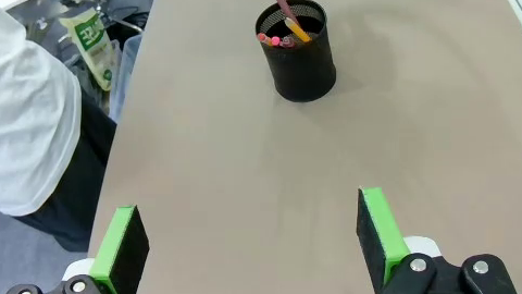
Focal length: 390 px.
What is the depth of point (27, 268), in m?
1.532
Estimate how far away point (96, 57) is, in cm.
182.1
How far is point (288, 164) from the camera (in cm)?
44.6
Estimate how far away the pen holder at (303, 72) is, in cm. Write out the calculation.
Real span ≈ 7.3 cm
Edges: (267, 62), (328, 40)
Apparent span = √((328 - 267)² + (62 - 40)²) = 65 px
Distance from the camera = focal length × real span / apparent span = 390 × 7.3 / 65 = 43.8 cm
